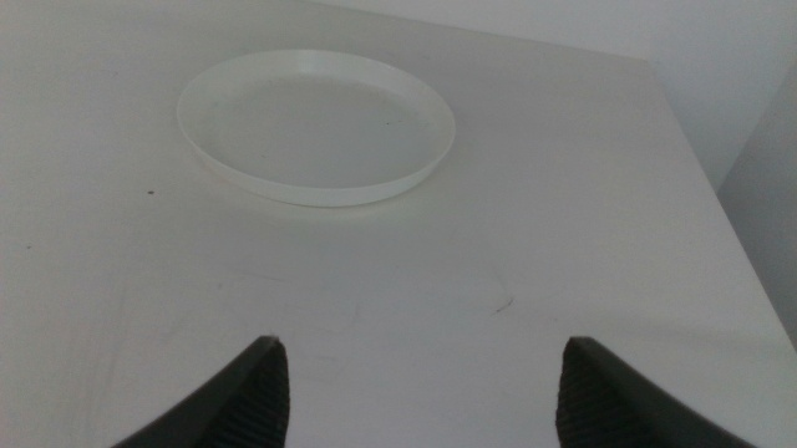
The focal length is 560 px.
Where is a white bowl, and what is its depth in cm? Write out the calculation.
Pixel: (315, 122)
Endpoints: (179, 128), (455, 128)
Apparent size = 455 - 179 = 276 px
True size ≈ 18.4 cm
Depth = focal length × true size / apparent size = 560 × 18.4 / 276 = 37.3 cm
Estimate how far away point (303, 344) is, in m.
0.269
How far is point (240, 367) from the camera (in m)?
0.097
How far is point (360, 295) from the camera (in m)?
0.296
